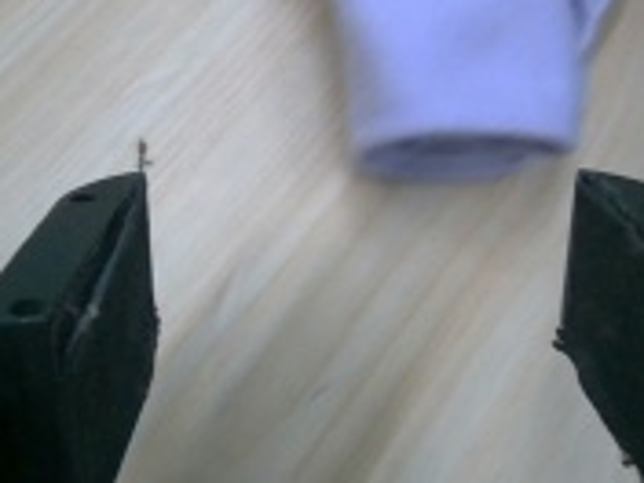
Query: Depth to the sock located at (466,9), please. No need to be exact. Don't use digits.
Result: fourteen centimetres
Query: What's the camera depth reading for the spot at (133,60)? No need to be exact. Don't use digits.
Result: fifteen centimetres
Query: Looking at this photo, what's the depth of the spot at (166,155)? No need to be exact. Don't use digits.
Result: fourteen centimetres
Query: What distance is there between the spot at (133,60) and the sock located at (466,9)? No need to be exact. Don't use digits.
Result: six centimetres
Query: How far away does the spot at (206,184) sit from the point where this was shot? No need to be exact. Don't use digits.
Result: fourteen centimetres
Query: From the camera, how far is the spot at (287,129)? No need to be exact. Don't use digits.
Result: fifteen centimetres
